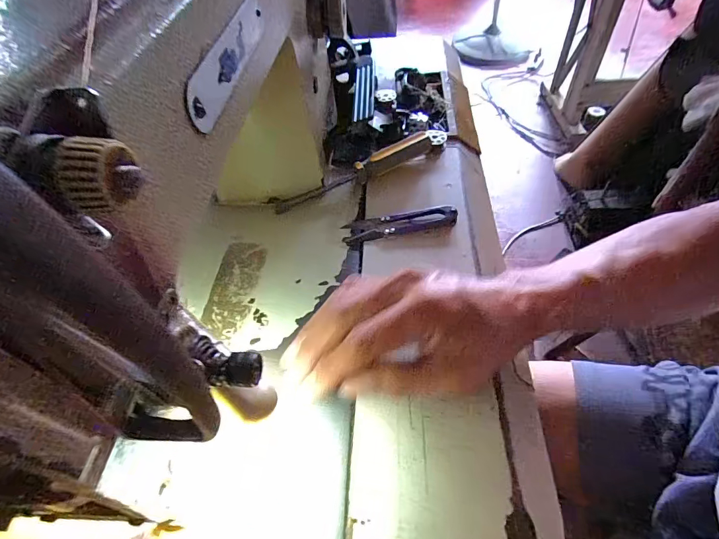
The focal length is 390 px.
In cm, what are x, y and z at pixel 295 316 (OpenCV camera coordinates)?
(-4.9, 3.6, 30.1)

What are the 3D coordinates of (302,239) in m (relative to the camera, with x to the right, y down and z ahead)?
(-0.051, -0.027, 0.356)

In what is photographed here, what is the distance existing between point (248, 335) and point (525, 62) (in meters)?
2.38

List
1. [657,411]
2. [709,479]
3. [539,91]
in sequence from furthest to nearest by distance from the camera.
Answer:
[539,91] > [657,411] > [709,479]

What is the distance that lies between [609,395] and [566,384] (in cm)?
4.0

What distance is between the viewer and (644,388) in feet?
1.30

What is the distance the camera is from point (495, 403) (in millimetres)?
247

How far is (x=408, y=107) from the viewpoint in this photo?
468 mm

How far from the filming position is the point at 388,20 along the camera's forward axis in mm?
1532

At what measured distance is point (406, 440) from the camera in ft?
0.79

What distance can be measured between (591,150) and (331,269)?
58.70 inches

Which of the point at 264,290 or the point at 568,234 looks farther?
the point at 568,234

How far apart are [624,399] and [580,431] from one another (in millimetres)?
53

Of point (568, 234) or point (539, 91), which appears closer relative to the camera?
point (568, 234)

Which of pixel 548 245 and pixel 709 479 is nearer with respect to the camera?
pixel 709 479

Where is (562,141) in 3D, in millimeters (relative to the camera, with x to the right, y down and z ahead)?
(878, -554, 1710)

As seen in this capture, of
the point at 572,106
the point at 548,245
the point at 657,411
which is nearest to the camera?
the point at 657,411

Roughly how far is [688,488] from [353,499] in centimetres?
31.6

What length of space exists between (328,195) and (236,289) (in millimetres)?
128

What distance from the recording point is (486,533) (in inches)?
8.20

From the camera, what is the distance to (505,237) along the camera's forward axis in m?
1.40

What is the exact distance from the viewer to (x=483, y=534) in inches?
8.19

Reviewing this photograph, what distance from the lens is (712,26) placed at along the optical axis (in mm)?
990
